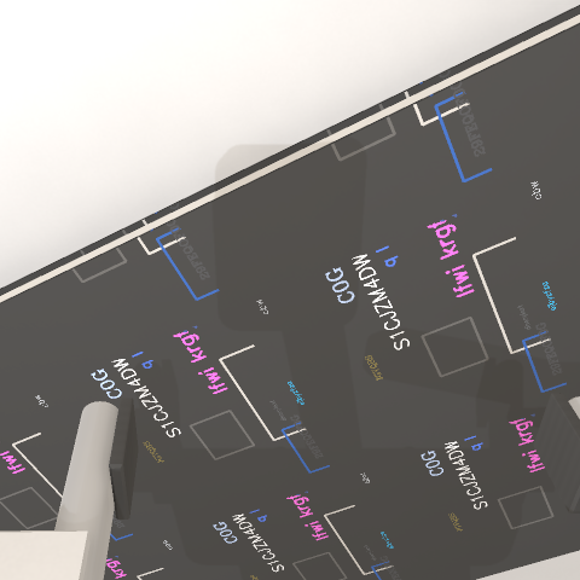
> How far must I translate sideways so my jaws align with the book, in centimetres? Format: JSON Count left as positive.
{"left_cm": 0.4}
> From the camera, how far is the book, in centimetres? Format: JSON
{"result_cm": 17.1}
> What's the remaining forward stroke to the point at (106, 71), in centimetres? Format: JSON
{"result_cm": 5.2}
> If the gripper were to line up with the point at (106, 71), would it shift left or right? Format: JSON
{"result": "left"}
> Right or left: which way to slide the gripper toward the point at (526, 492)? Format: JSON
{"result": "right"}
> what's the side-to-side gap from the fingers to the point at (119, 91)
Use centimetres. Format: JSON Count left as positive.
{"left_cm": 4.4}
